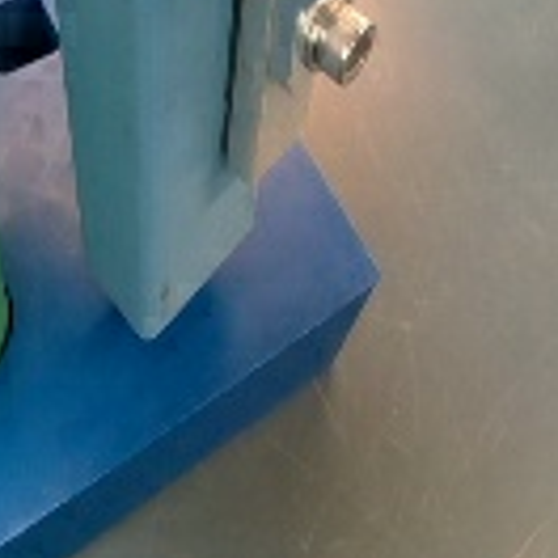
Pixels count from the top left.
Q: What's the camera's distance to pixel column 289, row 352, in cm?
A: 19.3 centimeters
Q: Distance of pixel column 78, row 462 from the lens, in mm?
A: 161 millimeters
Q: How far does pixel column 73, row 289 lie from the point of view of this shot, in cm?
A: 17.7 centimeters
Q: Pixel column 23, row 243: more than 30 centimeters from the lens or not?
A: no
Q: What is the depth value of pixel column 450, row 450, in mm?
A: 243 millimeters
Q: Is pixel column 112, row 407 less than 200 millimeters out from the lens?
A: yes
